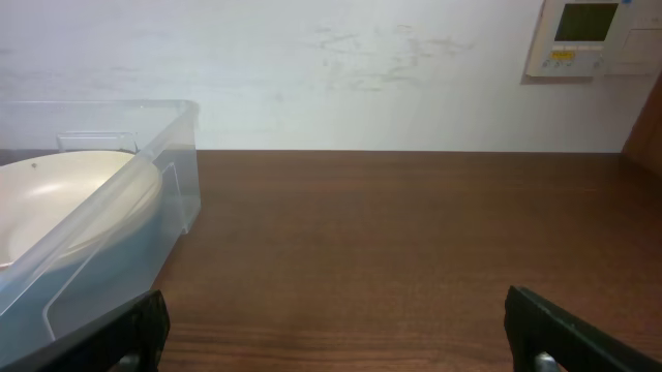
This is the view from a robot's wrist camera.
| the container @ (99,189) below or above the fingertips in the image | above |
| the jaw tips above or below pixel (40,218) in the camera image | below |
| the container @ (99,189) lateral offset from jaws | left 15 cm |
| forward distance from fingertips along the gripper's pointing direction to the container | 13 cm |
